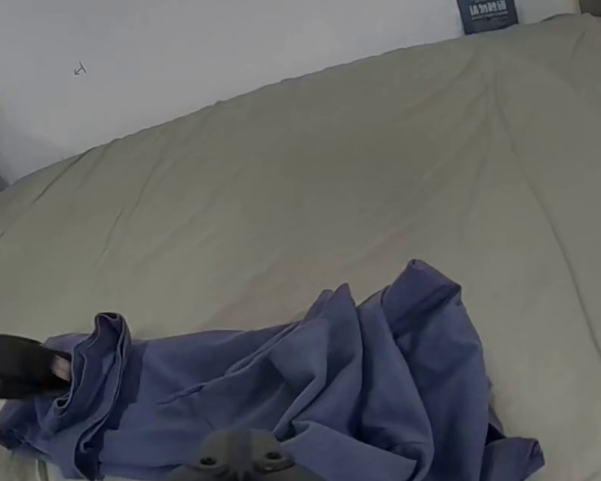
Check which of the surface at (565, 298) and the surface at (341, 71) is farther from the camera.
1. the surface at (565, 298)
2. the surface at (341, 71)
2
Which is nearer to us in this shot, the surface at (215, 329) or the shirt located at (298, 378)?
1. the shirt located at (298, 378)
2. the surface at (215, 329)
1
How far does the camera sit from the surface at (297, 65)?
1. 122.5 cm
2. 72.4 cm
1
The surface at (134, 270) — depth?
1. 55.2 cm
2. 110.3 cm
3. 78.0 cm
4. 155.9 cm
1
